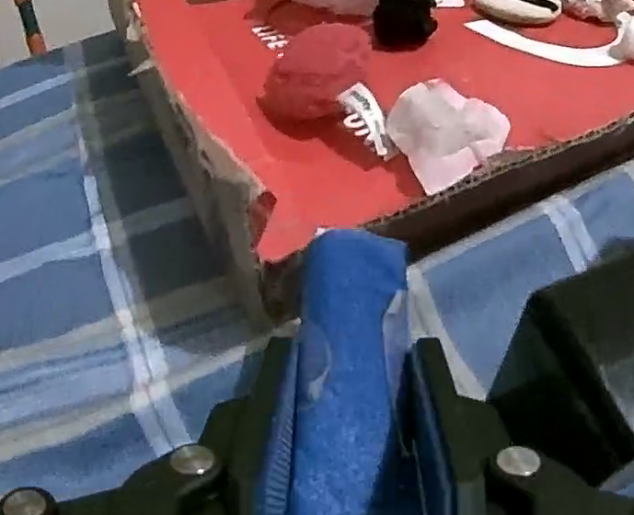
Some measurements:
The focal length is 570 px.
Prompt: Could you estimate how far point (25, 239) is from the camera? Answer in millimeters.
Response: Roughly 216mm

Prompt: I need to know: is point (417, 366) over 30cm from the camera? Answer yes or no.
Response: No

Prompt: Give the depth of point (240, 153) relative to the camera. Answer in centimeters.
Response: Roughly 21.4cm

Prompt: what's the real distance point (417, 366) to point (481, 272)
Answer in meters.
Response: Roughly 0.078m

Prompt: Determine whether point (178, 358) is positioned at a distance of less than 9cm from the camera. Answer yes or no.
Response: No

